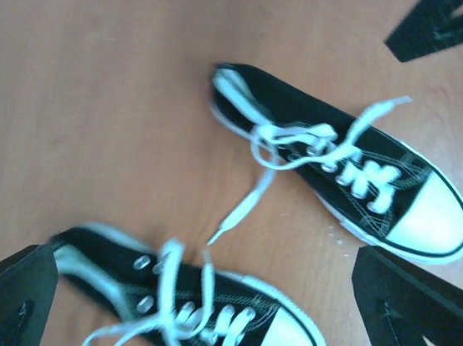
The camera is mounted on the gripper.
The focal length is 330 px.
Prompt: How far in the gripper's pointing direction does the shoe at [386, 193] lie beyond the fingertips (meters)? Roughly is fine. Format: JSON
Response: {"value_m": 0.15}

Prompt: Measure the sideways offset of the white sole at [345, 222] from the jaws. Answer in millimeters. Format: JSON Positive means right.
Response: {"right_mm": 122}

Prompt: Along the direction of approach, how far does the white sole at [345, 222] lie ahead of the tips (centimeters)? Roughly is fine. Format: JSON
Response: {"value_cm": 16}

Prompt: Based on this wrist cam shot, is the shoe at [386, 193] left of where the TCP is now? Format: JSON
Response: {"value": false}

